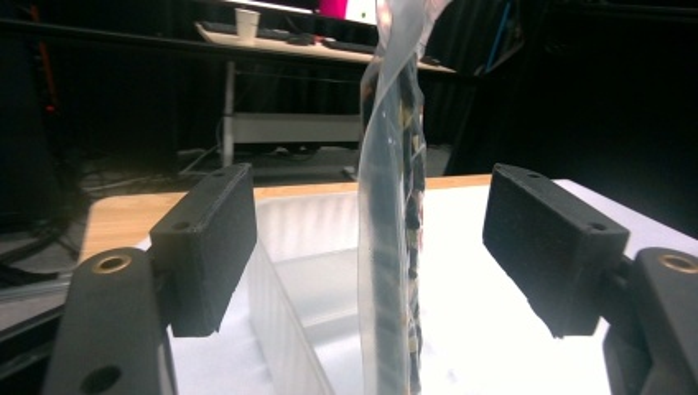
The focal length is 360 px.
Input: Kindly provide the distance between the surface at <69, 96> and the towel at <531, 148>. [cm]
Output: I don't see the towel anywhere in the frame.
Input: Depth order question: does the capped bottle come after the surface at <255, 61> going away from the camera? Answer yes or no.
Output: No capped bottle in view, so I can't say.
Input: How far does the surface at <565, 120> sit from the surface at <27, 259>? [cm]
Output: Roughly 199.1 cm.
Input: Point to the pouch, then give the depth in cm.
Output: <394, 247>, 8.4 cm
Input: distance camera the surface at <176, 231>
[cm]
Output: Somewhere near 7.2 cm.
